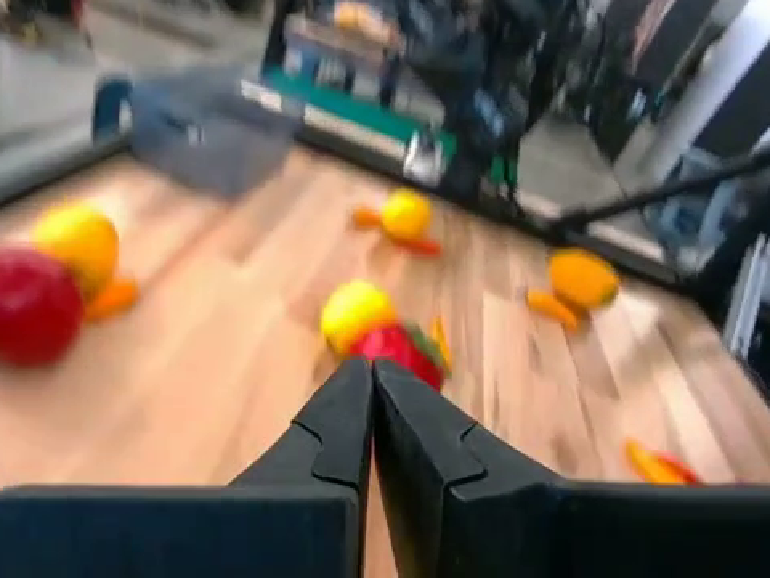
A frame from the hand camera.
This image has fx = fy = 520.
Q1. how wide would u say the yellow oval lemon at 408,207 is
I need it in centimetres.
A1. My estimate is 5.3 cm.

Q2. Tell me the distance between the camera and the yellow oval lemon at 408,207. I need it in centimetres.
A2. It's about 56.3 cm away.

